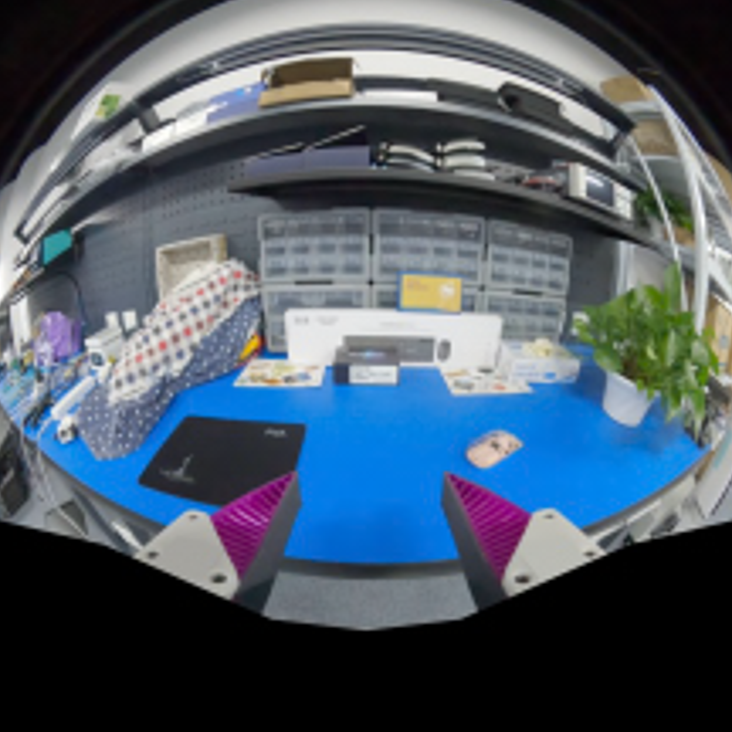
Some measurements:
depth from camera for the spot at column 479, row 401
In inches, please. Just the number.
23.3

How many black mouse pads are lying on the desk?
Just one.

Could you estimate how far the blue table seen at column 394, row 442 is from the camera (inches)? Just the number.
18.9

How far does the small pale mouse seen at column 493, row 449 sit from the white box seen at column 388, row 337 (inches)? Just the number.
14.9

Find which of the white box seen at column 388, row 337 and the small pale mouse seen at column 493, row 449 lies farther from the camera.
white box

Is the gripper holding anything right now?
No, its jaws are open and nothing is between them.

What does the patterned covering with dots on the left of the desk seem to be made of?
It seems to be made of fabric.

